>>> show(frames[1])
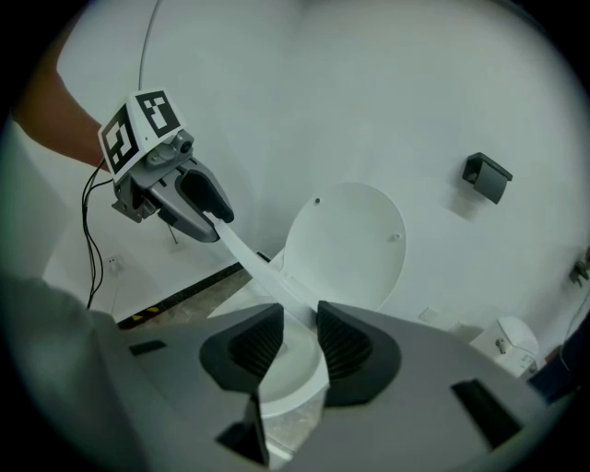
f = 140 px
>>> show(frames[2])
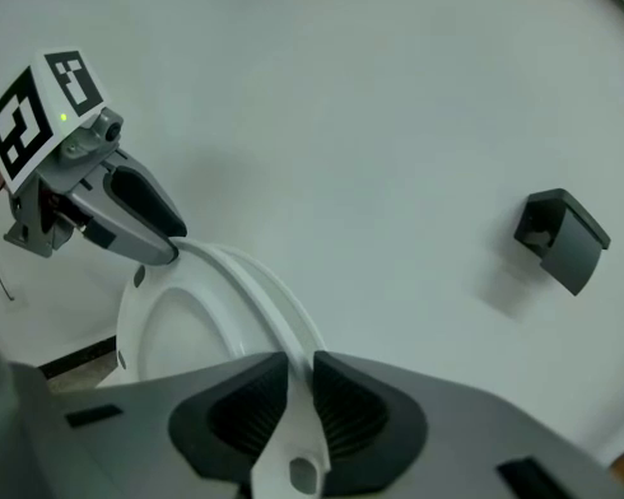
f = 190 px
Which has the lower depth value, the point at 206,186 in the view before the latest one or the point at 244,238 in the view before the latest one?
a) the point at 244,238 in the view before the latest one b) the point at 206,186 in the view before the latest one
b
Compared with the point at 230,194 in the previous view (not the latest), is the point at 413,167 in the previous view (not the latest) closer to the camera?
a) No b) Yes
b
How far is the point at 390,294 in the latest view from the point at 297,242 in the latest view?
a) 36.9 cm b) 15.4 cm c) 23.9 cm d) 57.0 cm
c
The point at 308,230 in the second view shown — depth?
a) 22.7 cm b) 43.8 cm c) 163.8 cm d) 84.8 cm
b
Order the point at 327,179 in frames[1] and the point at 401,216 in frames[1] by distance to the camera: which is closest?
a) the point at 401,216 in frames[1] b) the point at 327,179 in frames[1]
a
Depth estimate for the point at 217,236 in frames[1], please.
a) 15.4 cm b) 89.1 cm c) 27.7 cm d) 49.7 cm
a
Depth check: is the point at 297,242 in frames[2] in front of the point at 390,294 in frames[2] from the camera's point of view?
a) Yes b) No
b
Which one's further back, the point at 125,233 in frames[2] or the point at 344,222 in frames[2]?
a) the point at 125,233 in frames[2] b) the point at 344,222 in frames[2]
b
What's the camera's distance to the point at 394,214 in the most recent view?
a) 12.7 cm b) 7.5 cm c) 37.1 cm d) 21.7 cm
c
